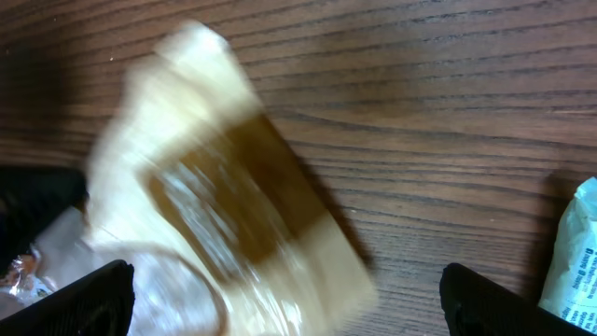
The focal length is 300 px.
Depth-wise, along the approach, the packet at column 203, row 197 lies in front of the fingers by 0.073 metres.
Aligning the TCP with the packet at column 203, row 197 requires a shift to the left.
